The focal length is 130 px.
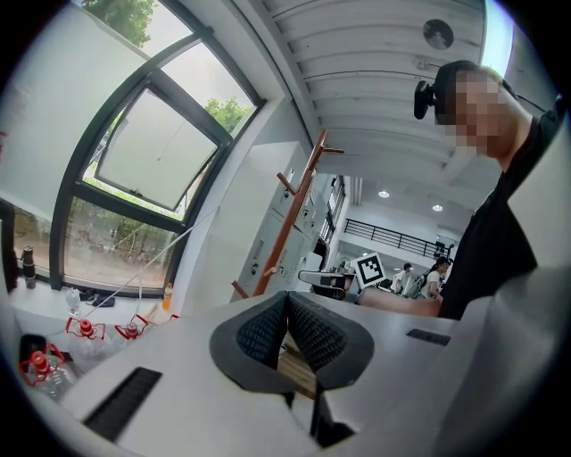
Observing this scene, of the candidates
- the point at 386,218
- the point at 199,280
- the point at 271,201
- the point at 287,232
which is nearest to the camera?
the point at 287,232

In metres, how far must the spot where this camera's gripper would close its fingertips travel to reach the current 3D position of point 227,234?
0.753

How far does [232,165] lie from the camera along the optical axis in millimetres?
1002

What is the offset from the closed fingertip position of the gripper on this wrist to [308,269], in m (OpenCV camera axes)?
(0.259, 0.450, 1.482)

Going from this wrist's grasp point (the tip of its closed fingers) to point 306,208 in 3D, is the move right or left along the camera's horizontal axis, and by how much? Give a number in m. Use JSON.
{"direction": "right", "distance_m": 0.155}

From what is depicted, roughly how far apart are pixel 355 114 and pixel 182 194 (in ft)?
7.110

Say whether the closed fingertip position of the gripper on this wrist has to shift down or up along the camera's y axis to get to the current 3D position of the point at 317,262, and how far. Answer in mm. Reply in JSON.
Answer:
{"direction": "down", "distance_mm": 417}

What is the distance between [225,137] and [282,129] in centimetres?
58.8

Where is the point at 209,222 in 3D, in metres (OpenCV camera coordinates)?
(-0.563, -0.039, 0.905)

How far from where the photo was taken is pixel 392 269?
5.719 metres

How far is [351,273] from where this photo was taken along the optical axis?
11.39 inches

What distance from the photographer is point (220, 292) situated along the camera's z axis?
67.0 cm

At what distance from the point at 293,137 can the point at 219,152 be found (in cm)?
87.6

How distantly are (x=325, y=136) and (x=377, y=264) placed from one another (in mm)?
502

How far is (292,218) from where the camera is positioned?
17.59 inches

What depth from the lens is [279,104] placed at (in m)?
1.076

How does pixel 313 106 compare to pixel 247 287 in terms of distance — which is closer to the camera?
pixel 247 287

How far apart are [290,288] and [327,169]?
206.1cm

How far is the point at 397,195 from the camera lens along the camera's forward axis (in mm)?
5234

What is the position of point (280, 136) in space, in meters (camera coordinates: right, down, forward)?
(-0.060, -0.949, 1.232)

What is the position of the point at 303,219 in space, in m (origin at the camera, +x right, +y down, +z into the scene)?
(0.143, -0.073, 1.094)

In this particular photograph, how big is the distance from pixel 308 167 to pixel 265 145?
0.636m

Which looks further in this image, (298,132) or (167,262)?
(298,132)

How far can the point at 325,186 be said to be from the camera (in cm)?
286.3

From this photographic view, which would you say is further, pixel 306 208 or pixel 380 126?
pixel 380 126

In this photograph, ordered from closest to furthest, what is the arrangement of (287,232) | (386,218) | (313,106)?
(287,232), (313,106), (386,218)

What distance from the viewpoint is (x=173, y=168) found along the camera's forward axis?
0.887 meters
